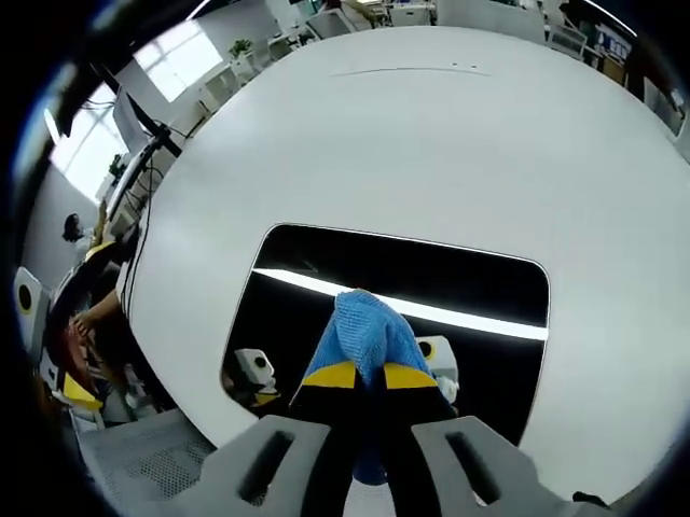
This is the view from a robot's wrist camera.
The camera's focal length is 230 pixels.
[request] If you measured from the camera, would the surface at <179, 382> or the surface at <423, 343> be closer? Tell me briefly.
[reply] Should be the surface at <423, 343>.
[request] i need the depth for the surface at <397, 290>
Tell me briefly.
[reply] Maybe 14.3 centimetres.
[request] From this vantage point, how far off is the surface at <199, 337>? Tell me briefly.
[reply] Its depth is about 17.5 centimetres.
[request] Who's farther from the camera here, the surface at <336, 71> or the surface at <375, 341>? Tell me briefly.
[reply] Looks like the surface at <336, 71>.
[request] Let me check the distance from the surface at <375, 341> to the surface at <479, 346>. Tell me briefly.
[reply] Roughly 7.1 centimetres.
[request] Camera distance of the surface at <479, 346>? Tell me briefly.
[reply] About 11.6 centimetres.
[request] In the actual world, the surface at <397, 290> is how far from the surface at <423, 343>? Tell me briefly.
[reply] Around 3.8 centimetres, point to point.
